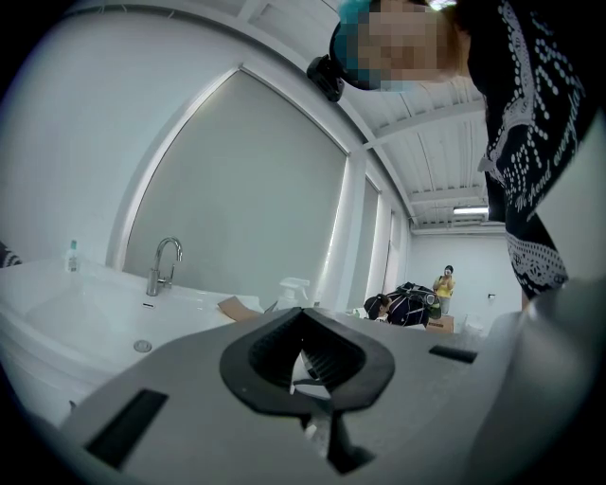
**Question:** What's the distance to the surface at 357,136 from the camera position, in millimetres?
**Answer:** 1528 mm

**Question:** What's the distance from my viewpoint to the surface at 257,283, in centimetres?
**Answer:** 95.2 cm

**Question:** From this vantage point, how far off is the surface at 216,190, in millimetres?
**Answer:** 772 mm

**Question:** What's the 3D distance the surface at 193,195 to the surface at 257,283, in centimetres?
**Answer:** 69.5 cm

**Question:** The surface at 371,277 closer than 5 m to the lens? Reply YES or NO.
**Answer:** YES

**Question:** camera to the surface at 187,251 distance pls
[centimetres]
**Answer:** 67.6 cm

